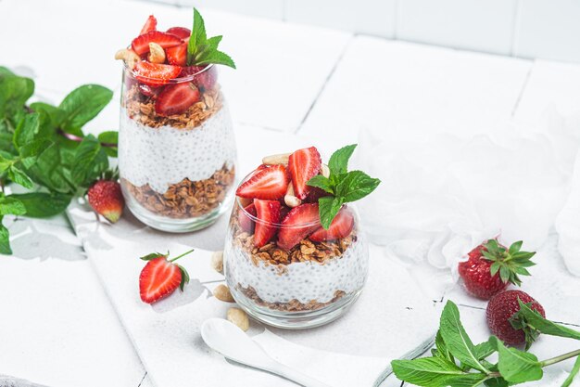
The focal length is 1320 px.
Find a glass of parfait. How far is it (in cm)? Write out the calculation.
Location: (173, 133)
Endpoints: (151, 16), (184, 231)
Size in pixels = √((184 − 151)² + (231 − 16)²) = 218 px
True size ≈ 14.2 cm
Distance from the camera = focal length × true size / size in pixels = 1320 × 14.2 / 218 = 86.0 cm
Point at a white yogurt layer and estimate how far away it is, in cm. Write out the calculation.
Location: (298, 276)
Endpoints: (226, 276), (365, 276)
Size in pixels = 365 − 226 = 139 px
True size ≈ 8.3 cm
Distance from the camera = focal length × true size / size in pixels = 1320 × 8.3 / 139 = 78.8 cm
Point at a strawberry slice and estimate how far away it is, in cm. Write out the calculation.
Location: (266, 184)
Endpoints: (236, 194), (287, 176)
Size in pixels = √((287 − 236)² + (194 − 176)²) = 54 px
True size ≈ 3.2 cm
Distance from the camera = focal length × true size / size in pixels = 1320 × 3.2 / 54 = 78.2 cm
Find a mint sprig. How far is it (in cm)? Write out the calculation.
Location: (341, 185)
Endpoints: (322, 226), (356, 144)
Size in pixels = √((356 − 322)² + (226 − 144)²) = 89 px
True size ≈ 5.2 cm
Distance from the camera = focal length × true size / size in pixels = 1320 × 5.2 / 89 = 77.1 cm
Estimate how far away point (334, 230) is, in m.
0.780
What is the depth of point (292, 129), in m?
1.021
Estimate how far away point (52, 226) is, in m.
0.912
